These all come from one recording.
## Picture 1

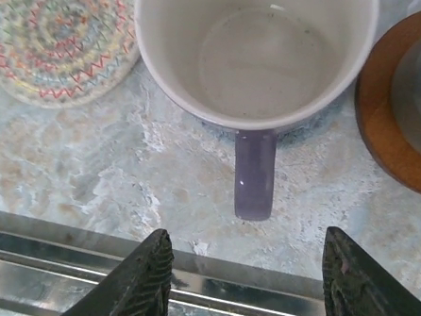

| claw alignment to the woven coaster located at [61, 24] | Left 11.4 centimeters; up 2.3 centimeters. |
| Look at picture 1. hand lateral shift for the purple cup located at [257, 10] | Right 0.6 centimeters. |
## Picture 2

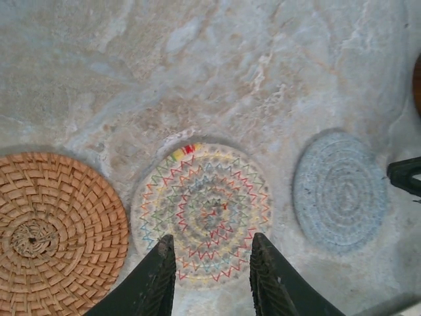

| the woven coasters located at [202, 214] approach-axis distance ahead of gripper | 7.6 centimeters. |
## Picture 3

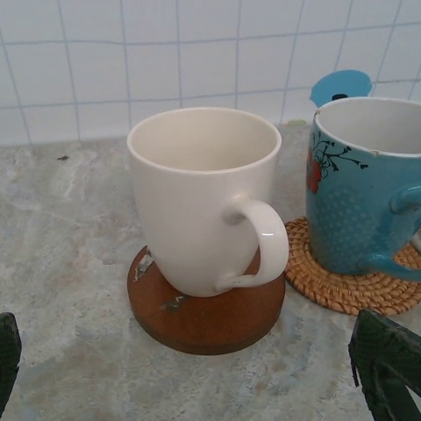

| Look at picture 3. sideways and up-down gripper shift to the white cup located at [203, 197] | Right 0.9 centimeters; up 0.6 centimeters. |
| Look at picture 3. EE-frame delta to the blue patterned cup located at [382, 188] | Right 10.6 centimeters; up 0.1 centimeters; forward 9.6 centimeters. |
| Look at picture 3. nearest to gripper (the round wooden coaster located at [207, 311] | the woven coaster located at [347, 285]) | The round wooden coaster. |
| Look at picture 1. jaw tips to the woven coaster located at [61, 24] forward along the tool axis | 15.6 centimeters. |
